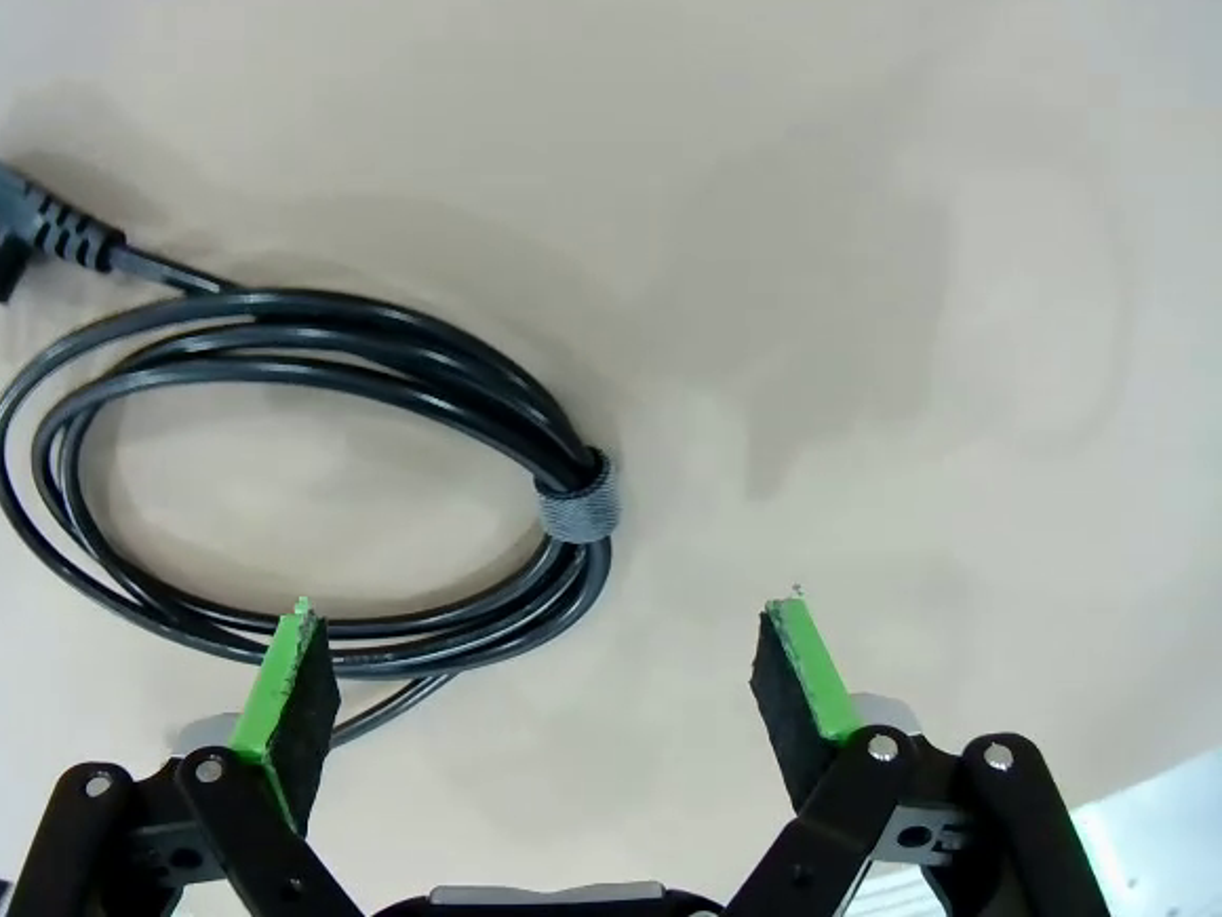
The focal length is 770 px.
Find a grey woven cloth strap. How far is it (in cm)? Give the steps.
Pixel: (578, 517)
Opposite edges: (546, 533), (616, 482)
Span in pixels = sqrt((616 - 546)**2 + (533 - 482)**2) = 87 px
Real span ~ 1.9 cm
Distance = focal length * real span / span in pixels = 770 * 1.9 / 87 = 16.8 cm
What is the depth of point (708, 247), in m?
0.157
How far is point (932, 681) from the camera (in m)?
0.202
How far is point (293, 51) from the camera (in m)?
0.143
